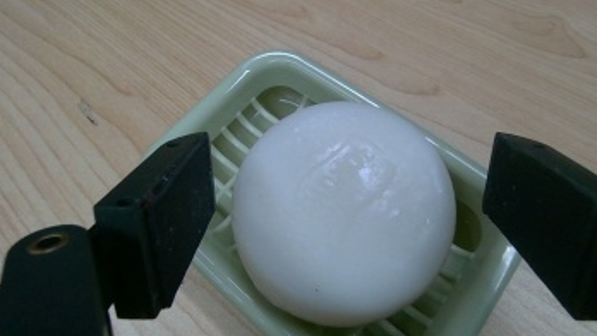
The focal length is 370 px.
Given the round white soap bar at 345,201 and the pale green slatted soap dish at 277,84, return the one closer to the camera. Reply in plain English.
the round white soap bar

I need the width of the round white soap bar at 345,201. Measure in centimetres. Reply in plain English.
Probably around 6.2 cm.

